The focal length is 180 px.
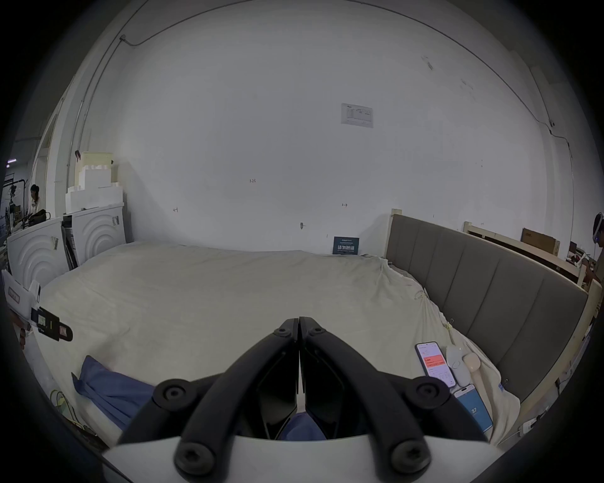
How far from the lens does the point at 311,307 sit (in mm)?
582

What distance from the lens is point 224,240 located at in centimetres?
120.3

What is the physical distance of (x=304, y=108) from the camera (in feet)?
3.19

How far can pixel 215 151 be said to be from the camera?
41.18 inches

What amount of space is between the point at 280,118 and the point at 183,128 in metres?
0.77

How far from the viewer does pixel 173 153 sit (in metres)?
1.03

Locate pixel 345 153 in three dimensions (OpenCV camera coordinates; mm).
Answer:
(279, -575, 1051)

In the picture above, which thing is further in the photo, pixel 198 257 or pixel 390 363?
pixel 198 257

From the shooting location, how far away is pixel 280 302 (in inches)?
23.64

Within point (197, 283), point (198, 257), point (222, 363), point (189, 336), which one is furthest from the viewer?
point (198, 257)

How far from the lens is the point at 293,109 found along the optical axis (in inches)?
38.35

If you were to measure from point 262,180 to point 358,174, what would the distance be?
2.059 ft

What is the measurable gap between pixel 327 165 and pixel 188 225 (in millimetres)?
1092

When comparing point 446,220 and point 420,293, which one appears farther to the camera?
point 446,220

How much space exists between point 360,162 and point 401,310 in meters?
0.93

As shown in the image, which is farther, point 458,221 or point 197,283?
point 458,221

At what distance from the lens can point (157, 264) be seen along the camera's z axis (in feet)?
2.51

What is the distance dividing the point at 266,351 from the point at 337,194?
1139 millimetres

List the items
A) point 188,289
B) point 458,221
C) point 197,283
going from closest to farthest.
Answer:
point 188,289 → point 197,283 → point 458,221

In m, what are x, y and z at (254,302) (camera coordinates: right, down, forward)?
(-0.168, 0.212, 0.585)

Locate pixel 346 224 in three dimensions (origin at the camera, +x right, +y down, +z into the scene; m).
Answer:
(0.299, -0.118, 1.171)

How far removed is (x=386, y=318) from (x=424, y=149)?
1.24 metres

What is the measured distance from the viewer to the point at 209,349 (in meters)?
0.36
